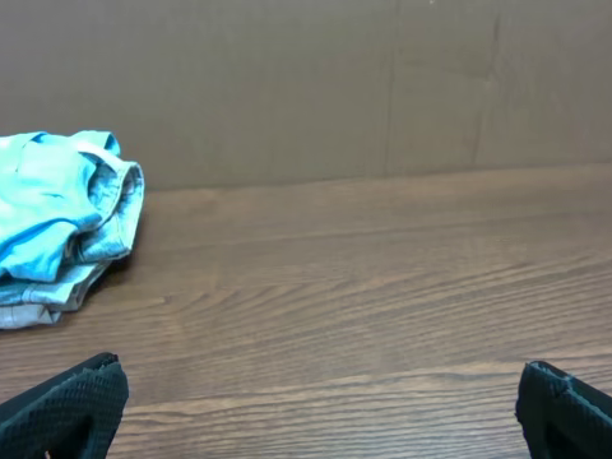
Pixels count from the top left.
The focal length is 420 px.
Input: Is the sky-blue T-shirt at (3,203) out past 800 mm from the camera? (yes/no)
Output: no
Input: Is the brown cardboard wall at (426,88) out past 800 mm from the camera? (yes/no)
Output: no
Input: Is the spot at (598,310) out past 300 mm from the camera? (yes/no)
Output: yes
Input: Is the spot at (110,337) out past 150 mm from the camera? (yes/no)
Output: yes
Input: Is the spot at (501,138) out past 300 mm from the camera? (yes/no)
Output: yes
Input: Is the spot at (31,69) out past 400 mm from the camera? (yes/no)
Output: yes
